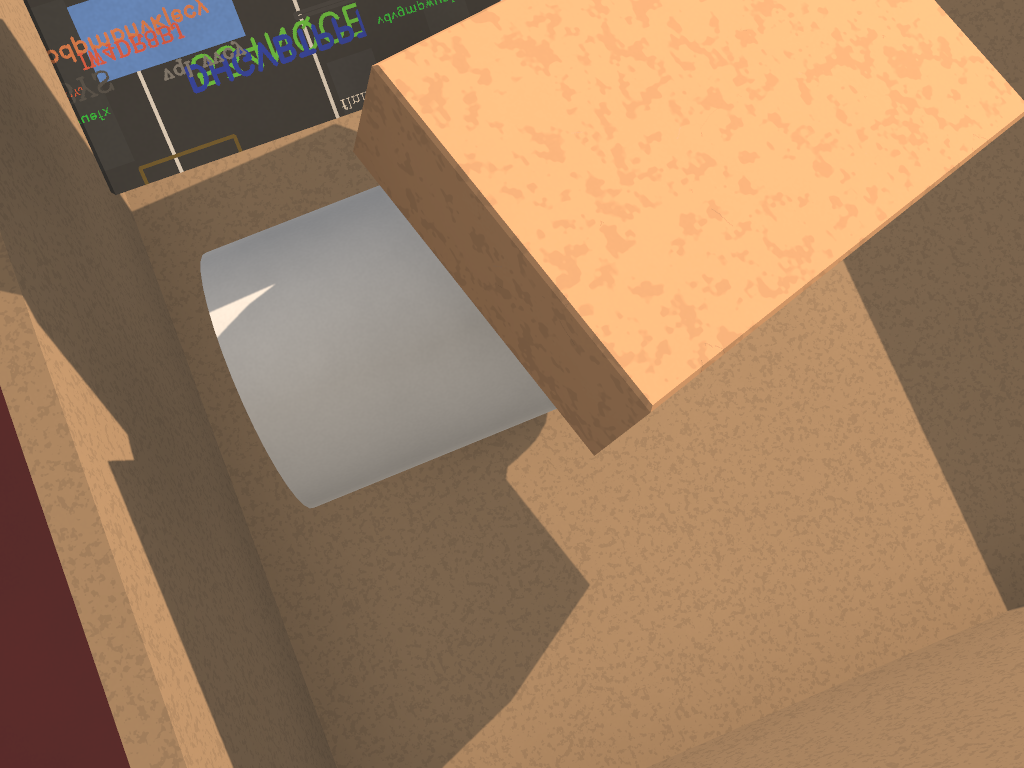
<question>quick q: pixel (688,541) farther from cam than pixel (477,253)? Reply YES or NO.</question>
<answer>YES</answer>
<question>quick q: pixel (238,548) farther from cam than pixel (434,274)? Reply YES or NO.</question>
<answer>YES</answer>
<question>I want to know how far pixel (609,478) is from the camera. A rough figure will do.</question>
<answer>0.32 metres</answer>
